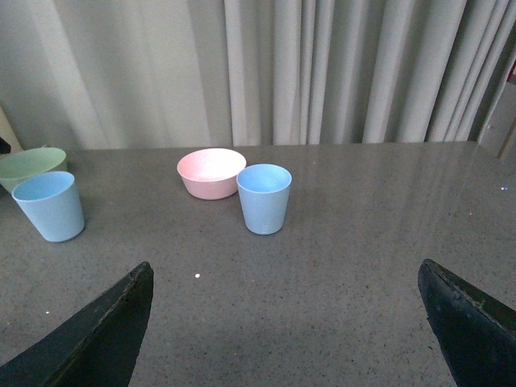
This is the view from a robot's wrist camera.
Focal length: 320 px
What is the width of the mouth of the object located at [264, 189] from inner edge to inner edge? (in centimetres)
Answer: 7
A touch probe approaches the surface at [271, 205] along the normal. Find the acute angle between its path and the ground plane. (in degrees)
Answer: 9
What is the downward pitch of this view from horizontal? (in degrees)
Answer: 33
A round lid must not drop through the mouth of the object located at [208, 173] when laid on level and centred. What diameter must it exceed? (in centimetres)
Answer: 11
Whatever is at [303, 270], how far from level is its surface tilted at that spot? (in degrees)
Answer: 0
